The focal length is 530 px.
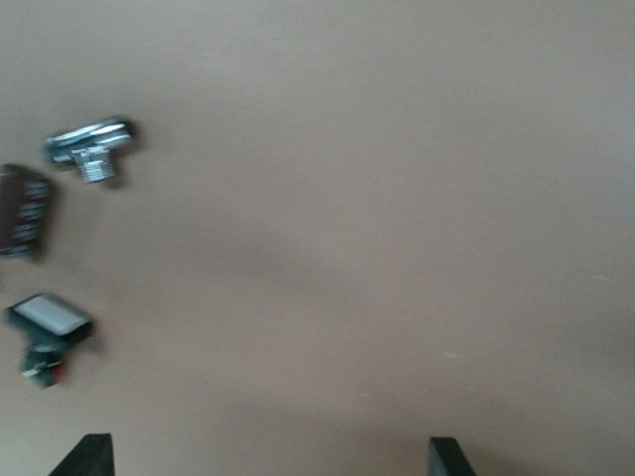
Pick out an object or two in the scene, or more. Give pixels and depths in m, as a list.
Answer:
- dark brown block [22,211]: 0.357 m
- metal fitting [91,150]: 0.343 m

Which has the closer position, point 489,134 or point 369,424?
point 489,134

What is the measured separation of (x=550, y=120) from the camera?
0.298m

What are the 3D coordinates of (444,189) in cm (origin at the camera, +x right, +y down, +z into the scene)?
(7.4, -2.8, 31.5)

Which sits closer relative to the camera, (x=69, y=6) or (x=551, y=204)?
(x=551, y=204)

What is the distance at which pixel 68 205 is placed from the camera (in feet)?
1.220

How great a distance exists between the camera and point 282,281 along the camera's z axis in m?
0.344

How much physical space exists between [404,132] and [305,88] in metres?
0.065

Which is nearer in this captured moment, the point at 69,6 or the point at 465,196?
the point at 465,196

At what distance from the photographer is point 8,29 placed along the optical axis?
364 mm

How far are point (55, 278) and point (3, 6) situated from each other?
0.190 meters

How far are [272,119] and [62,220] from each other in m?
0.171

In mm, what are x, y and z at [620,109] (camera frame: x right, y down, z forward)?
(162, -68, 290)

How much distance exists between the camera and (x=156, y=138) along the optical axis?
0.350 m

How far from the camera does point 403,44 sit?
0.310 m

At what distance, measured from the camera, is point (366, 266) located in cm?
33.1

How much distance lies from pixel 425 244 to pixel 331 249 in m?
0.057

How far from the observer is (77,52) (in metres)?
0.355
